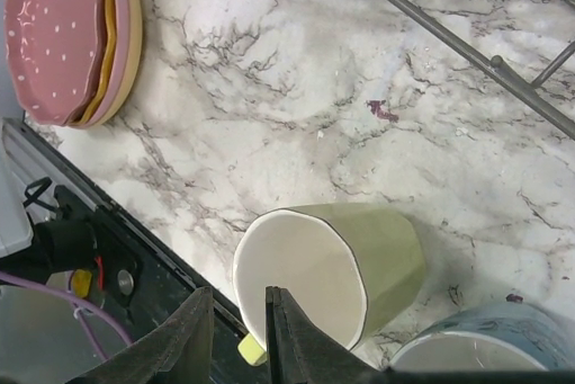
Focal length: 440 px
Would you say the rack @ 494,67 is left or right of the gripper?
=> Right
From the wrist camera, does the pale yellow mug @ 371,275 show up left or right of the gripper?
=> Right
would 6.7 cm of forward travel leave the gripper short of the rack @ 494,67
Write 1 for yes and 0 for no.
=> 1
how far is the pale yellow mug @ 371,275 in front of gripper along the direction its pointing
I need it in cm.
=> About 3.9 cm
